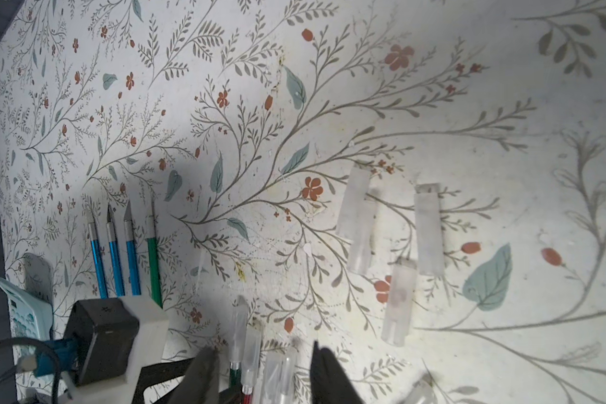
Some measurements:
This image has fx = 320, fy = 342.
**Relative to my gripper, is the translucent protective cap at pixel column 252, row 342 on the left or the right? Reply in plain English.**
The lateral correction needed for the translucent protective cap at pixel column 252, row 342 is to the left.

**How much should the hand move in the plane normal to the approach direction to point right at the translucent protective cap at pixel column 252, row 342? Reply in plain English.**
To center the translucent protective cap at pixel column 252, row 342 on the tool axis, the gripper moves 14 mm left and 131 mm down.

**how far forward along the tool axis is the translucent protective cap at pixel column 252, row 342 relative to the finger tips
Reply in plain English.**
Measured along the approach axis, the fingertips are short of the translucent protective cap at pixel column 252, row 342 by 112 mm.

